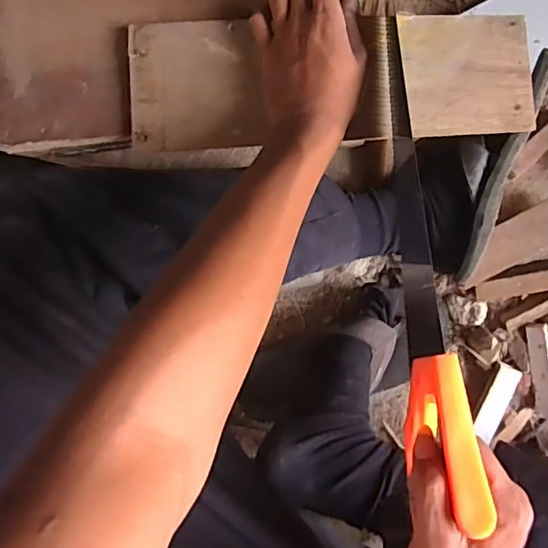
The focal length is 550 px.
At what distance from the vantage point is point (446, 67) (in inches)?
17.01

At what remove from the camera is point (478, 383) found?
69.1cm

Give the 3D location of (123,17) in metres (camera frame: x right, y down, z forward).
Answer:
(-0.130, -0.225, 0.464)

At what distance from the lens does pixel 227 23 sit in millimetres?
444

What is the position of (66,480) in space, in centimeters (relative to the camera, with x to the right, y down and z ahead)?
(-7.4, 7.3, 23.4)

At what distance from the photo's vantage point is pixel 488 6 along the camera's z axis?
24.04 inches

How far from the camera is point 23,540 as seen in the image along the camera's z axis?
0.720ft

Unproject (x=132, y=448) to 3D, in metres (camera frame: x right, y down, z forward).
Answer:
(-0.055, 0.067, 0.251)

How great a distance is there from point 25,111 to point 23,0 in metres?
0.099

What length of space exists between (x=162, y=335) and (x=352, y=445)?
379mm

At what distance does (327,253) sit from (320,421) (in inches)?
6.93

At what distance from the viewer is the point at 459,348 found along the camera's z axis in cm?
69.8

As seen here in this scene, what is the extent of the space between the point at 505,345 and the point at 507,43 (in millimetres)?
397

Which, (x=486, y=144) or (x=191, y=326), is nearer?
(x=191, y=326)

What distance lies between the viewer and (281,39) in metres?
0.410

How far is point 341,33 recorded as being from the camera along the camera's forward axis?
39.7 centimetres

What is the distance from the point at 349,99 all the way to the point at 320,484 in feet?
1.257

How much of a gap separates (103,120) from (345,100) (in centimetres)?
21.3

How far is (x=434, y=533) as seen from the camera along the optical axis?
33.2 cm
